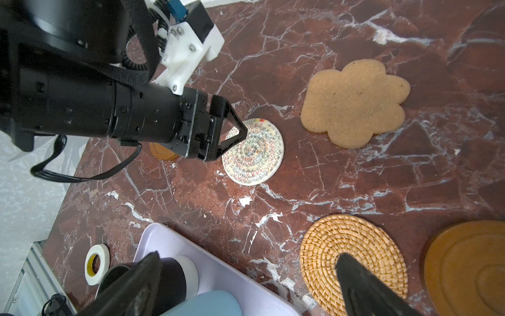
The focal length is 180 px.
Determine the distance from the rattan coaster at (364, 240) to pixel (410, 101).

0.167 m

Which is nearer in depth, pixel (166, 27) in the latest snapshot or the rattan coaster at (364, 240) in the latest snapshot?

pixel (166, 27) in the latest snapshot

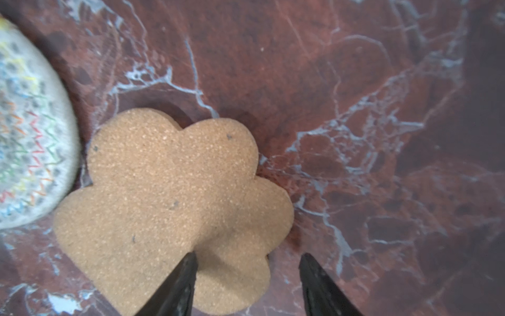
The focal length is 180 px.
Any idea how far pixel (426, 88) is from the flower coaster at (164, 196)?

0.134 m

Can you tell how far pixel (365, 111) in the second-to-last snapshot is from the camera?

0.229 m

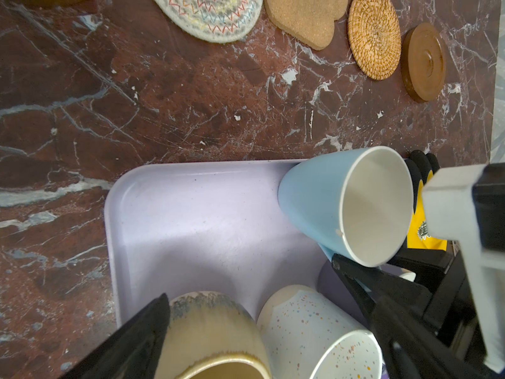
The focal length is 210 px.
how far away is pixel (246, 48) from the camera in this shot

0.212 m

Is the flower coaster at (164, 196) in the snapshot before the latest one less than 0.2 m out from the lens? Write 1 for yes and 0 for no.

1

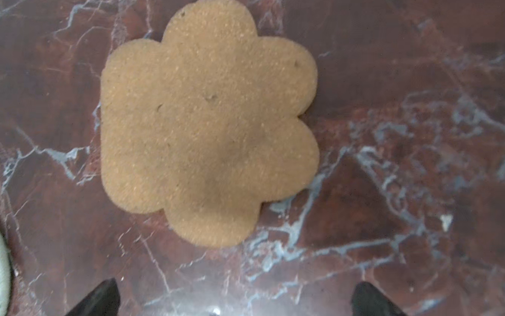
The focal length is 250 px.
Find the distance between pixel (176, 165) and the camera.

0.133 m

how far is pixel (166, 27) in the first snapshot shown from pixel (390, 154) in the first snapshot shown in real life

0.279 m

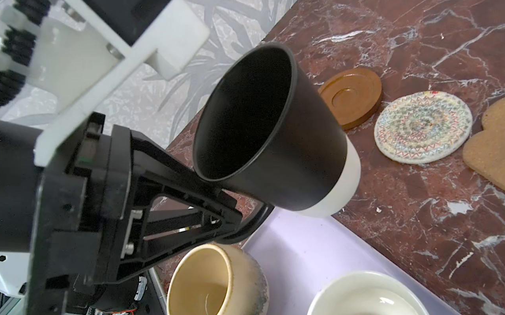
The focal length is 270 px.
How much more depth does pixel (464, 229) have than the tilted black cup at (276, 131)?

0.107 m

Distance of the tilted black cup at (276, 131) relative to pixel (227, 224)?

0.075 m

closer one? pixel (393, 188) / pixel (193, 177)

pixel (193, 177)

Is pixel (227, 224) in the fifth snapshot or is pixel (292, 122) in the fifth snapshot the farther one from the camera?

pixel (227, 224) in the fifth snapshot

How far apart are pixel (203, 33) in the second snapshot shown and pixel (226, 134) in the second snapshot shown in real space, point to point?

0.044 m

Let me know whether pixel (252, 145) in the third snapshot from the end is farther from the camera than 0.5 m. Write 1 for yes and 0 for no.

0

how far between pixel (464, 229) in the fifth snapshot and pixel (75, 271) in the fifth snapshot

0.311 m

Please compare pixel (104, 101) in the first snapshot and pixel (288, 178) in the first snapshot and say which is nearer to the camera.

pixel (104, 101) in the first snapshot

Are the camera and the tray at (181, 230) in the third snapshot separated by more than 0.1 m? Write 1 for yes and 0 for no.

1

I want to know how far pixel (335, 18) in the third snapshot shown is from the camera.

0.245 m

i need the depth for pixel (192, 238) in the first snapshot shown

0.304 m

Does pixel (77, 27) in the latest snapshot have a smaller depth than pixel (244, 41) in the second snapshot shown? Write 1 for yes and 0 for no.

0

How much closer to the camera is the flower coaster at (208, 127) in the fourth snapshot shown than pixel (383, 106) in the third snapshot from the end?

0.167 m

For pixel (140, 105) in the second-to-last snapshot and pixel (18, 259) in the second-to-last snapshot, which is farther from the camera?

pixel (18, 259) in the second-to-last snapshot

